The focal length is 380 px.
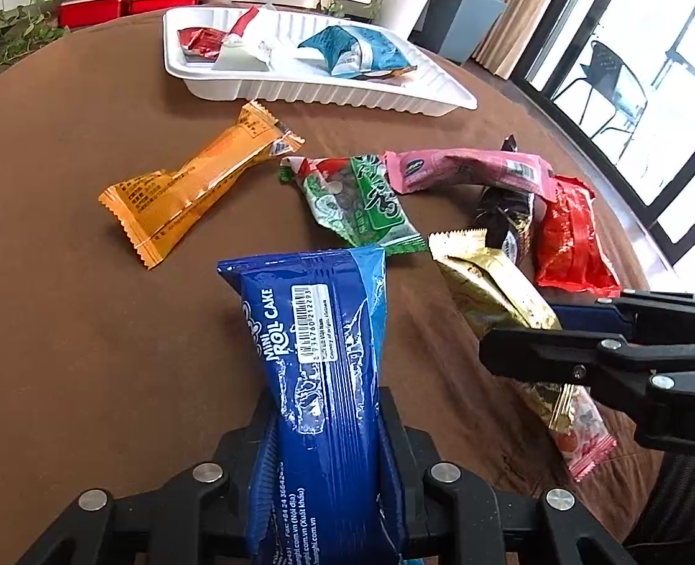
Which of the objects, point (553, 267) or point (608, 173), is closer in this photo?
point (553, 267)

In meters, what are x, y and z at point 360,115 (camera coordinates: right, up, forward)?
(0.012, 0.143, 0.308)

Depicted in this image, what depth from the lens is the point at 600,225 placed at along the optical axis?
343 millimetres

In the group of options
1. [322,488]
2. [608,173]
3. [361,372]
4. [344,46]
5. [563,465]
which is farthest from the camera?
[608,173]

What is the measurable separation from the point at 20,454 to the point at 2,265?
101 mm

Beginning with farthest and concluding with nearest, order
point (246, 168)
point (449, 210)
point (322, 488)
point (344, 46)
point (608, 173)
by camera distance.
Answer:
point (608, 173) > point (344, 46) > point (449, 210) > point (246, 168) > point (322, 488)

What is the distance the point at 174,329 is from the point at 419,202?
0.176 metres

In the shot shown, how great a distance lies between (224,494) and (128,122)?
0.261 meters

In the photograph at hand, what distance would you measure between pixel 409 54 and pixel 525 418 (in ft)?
1.323

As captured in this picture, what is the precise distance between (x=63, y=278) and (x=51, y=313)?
0.066 ft

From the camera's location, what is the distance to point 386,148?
0.288 metres

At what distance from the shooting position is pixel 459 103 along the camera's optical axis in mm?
327

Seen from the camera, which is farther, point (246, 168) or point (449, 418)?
point (246, 168)

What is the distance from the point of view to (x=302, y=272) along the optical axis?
13.4cm

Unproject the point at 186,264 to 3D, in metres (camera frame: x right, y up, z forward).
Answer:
(-0.078, 0.009, 0.176)

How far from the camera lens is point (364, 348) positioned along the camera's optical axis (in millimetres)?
124

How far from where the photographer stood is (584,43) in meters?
1.882

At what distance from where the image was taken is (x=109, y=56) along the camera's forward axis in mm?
282

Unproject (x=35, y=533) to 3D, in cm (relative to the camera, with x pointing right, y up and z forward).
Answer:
(-11.7, -9.4, 8.5)

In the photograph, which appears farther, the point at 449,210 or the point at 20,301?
the point at 449,210

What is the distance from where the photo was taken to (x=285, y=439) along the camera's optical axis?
106 millimetres

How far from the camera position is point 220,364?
0.505 feet

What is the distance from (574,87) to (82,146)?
9.426ft
